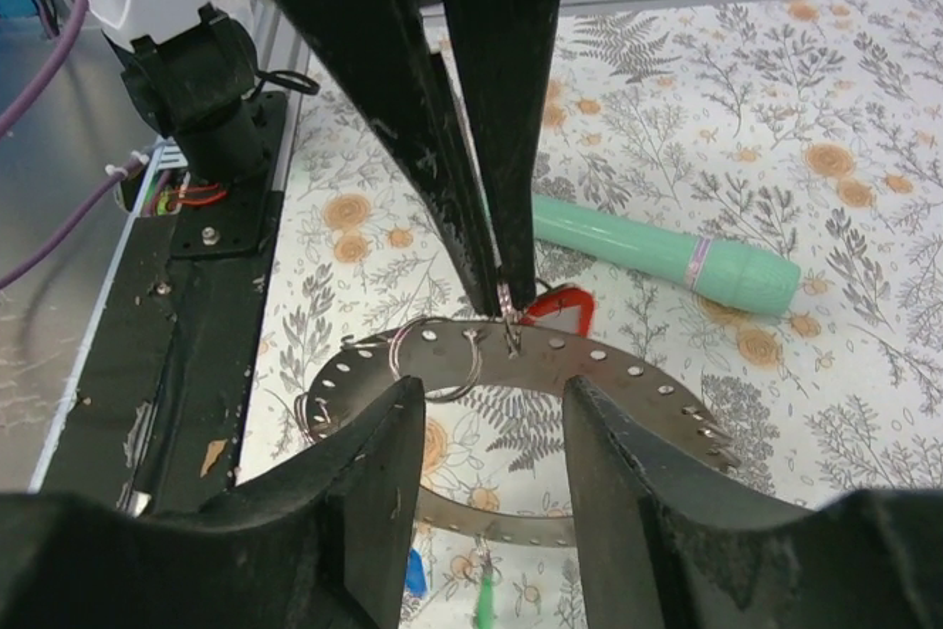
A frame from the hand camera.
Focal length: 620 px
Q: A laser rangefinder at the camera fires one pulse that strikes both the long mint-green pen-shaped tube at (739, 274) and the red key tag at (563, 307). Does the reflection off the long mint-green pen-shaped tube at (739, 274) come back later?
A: yes
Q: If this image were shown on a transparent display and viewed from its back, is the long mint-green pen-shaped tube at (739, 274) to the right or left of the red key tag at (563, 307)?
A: left
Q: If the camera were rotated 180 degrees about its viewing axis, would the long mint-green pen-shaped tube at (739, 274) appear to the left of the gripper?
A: yes
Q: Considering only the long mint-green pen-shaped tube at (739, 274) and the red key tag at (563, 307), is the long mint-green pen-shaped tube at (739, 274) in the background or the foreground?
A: the background
